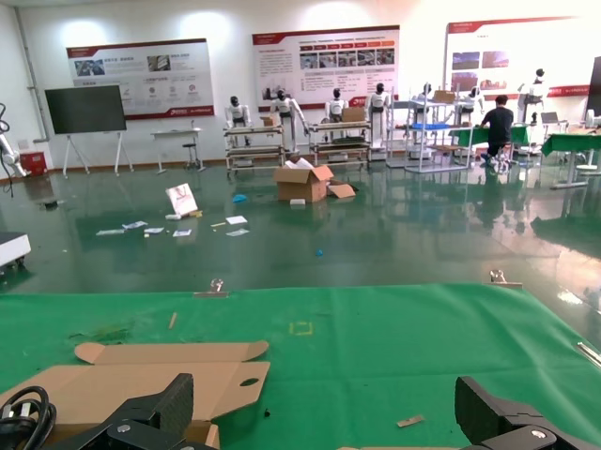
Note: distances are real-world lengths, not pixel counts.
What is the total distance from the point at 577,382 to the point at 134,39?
7695 millimetres

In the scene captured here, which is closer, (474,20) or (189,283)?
(189,283)

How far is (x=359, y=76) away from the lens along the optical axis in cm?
672.4

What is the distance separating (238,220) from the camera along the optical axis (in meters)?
3.81

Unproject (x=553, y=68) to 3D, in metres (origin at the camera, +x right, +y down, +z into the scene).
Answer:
(4.417, -2.794, 6.399)

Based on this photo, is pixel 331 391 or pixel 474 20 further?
pixel 474 20

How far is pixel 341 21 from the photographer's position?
644.6 centimetres

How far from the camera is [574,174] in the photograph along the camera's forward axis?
4836 mm

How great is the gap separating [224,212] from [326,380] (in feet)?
12.40

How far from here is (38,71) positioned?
644.9 cm

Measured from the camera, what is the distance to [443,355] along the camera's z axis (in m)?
0.54

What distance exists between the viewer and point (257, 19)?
645.0cm

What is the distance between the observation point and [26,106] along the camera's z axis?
252.09 inches

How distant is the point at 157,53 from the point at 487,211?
19.817 ft

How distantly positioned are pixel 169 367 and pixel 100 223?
12.823 feet

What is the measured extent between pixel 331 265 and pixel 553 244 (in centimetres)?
190.2

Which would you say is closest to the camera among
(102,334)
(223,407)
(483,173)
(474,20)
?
(223,407)

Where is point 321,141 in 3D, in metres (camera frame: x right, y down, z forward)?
(0.350, -1.586, 6.764)

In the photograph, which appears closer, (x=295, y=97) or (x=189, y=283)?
(x=189, y=283)

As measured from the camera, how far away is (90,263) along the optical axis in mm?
2889

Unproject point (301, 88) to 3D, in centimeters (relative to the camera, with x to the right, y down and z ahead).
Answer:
(-1.2, -257.8, 681.4)

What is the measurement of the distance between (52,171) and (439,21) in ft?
25.19

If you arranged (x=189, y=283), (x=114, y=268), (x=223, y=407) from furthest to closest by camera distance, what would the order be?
(x=114, y=268), (x=189, y=283), (x=223, y=407)
